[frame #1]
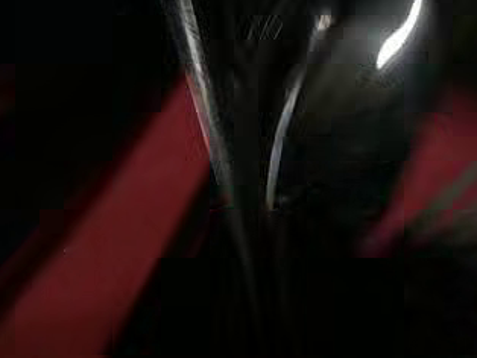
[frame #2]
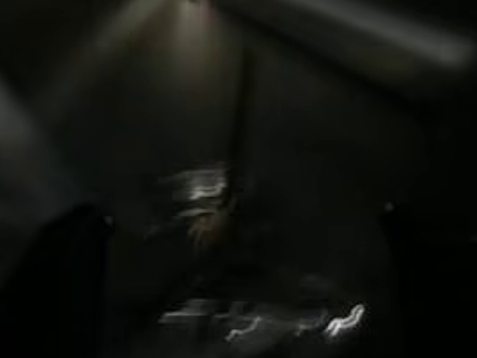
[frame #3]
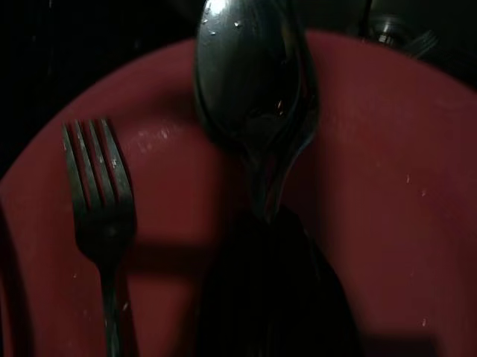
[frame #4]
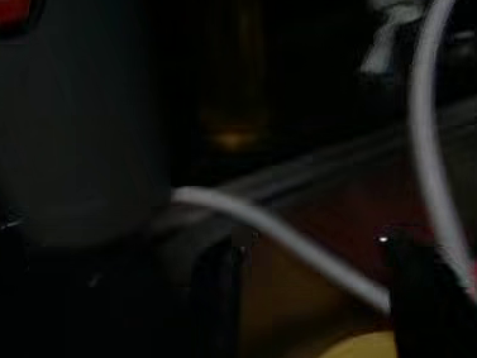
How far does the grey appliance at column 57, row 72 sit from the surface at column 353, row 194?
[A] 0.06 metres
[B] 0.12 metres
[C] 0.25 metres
C
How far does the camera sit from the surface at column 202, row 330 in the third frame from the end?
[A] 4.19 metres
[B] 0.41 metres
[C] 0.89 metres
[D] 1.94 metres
B
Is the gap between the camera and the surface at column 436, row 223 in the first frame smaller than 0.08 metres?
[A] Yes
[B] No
B
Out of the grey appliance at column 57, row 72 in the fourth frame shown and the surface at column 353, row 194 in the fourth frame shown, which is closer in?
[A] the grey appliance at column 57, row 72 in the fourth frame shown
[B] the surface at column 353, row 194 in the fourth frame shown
A
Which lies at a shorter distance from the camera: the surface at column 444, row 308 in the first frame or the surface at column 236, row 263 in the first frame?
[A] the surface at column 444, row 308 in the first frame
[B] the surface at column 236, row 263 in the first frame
B
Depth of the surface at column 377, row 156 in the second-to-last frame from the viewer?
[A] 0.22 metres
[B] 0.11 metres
B
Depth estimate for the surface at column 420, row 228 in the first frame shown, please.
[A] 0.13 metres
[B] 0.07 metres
A
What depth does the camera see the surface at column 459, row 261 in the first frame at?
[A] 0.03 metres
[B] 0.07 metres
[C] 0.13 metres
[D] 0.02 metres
C
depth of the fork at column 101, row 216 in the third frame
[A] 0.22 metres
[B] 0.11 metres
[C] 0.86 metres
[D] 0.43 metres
B
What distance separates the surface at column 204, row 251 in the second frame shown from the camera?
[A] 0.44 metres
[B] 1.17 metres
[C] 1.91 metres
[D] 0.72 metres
A
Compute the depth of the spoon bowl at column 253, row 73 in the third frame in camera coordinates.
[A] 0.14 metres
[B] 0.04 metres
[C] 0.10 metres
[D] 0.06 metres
C
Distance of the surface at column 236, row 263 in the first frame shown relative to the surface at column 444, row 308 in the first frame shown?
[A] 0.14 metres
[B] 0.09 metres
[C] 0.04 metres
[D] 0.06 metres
D
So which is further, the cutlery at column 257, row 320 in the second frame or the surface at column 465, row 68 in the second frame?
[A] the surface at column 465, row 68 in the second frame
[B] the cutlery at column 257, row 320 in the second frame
A
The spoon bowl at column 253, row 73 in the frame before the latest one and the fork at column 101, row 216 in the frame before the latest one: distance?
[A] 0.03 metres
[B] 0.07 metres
B
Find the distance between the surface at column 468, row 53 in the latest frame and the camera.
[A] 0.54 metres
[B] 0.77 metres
A
